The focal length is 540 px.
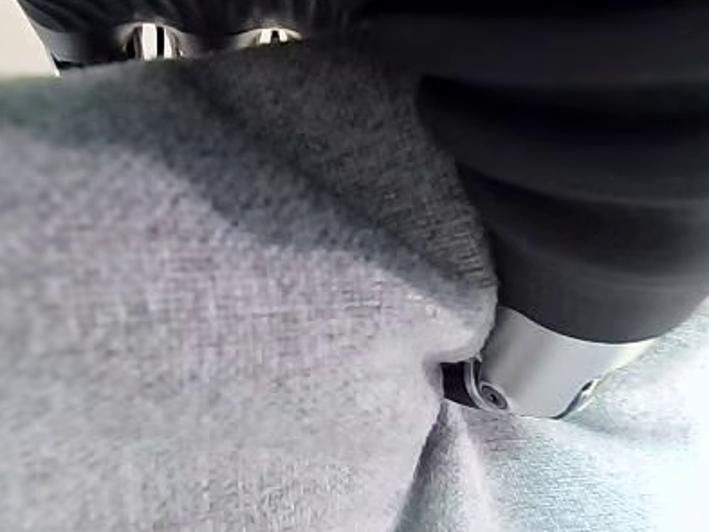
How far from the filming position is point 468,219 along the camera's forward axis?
77mm

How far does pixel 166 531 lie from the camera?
0.08 m

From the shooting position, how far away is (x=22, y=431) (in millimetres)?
65

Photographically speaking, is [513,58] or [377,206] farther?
[377,206]

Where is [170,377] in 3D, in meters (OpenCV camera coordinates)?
(-0.025, 0.015, 0.072)

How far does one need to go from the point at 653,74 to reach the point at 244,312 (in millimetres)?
53

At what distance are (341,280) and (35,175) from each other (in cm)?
4.0

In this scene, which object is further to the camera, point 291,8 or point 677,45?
point 291,8

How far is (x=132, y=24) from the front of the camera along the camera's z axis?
9.0 centimetres

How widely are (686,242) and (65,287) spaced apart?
7.3cm

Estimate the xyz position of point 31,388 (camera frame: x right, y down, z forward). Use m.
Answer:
(-0.039, 0.015, 0.065)

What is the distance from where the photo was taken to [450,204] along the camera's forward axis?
7.6cm

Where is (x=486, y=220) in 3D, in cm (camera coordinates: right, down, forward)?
(1.8, -0.6, 7.5)

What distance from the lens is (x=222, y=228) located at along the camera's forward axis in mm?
71

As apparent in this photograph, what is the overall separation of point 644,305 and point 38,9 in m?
0.10

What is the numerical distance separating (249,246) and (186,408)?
0.080 feet

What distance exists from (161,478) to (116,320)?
0.03 meters

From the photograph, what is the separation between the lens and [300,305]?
0.08 m

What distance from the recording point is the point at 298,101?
7.2cm

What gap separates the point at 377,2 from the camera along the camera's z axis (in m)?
0.06
